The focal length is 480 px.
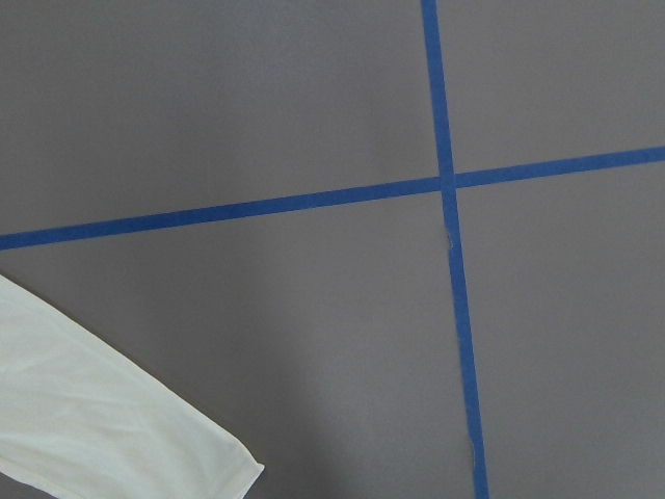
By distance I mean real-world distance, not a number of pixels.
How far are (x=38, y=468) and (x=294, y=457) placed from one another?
17.7cm

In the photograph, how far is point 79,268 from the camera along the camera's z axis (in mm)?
325

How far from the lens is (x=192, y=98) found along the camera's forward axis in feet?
1.04

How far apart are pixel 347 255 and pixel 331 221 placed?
2.5 centimetres

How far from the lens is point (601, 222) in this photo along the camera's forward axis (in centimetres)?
32.9

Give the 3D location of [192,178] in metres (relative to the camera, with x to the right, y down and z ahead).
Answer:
(-0.094, -0.047, 0.321)

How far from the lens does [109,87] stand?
12.43 inches

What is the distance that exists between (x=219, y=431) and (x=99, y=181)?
0.19m

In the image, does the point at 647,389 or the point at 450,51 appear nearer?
the point at 450,51

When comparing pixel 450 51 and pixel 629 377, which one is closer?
pixel 450 51

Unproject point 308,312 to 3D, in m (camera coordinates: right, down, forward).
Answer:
(-0.018, 0.044, 0.330)

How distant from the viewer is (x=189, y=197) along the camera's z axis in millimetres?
322

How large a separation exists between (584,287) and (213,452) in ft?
0.92

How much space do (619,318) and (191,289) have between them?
0.30 metres

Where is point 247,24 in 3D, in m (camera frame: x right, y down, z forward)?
(-0.056, -0.146, 0.314)

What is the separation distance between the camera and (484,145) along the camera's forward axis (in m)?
0.32

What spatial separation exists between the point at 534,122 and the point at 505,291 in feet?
0.38

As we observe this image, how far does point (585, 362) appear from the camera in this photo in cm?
33.6

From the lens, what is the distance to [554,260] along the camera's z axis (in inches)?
13.00

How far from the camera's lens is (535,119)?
1.057ft
